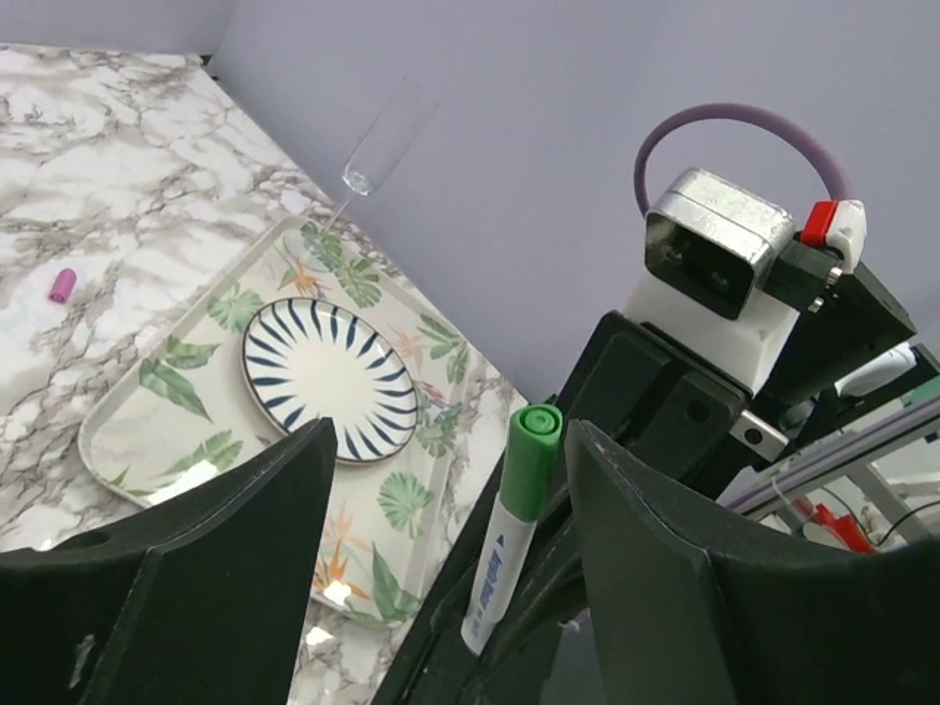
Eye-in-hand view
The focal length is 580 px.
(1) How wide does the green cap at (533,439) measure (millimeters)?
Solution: 11 mm
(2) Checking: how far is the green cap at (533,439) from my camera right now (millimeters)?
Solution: 129 mm
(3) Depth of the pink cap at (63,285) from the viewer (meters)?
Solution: 0.472 m
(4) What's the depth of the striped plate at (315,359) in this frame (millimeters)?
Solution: 605 mm
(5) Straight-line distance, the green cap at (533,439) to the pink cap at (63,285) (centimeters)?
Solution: 50.0 cm
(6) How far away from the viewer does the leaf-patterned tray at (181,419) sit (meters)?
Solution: 0.475 m
